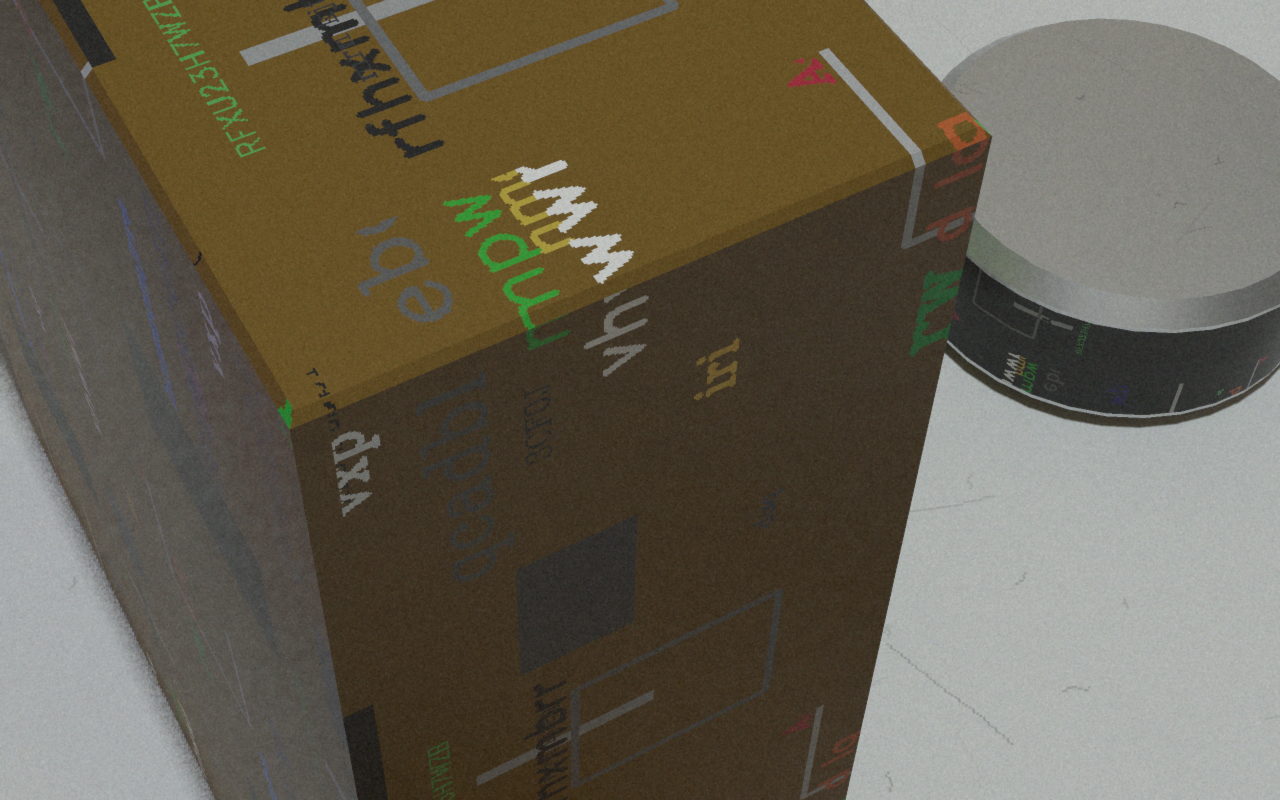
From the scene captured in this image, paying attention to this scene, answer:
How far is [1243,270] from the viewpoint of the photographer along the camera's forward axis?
386 millimetres

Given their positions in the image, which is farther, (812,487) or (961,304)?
(961,304)

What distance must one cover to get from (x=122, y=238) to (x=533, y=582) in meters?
0.048

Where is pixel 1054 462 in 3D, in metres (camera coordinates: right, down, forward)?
(0.081, 0.012, 0.401)

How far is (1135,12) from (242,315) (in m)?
0.373

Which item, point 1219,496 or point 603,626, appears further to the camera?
point 1219,496

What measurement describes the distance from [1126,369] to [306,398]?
0.895ft

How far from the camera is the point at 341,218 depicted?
155 mm

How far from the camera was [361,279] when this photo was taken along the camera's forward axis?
15.2 centimetres

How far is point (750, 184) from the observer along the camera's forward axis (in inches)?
6.24

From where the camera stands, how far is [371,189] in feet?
0.516

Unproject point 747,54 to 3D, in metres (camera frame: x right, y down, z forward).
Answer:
(0.009, -0.028, 0.168)

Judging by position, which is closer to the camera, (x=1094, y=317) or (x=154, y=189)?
(x=154, y=189)

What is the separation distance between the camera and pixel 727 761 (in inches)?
8.90

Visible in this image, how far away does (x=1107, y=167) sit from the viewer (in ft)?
1.318

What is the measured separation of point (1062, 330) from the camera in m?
0.388
